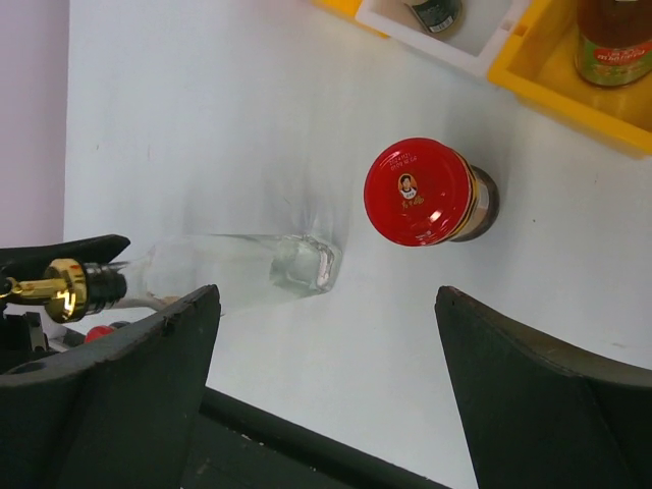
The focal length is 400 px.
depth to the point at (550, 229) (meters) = 0.319
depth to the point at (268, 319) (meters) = 0.476
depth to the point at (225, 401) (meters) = 0.522
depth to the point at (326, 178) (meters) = 0.427
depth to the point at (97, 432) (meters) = 0.073
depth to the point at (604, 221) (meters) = 0.300
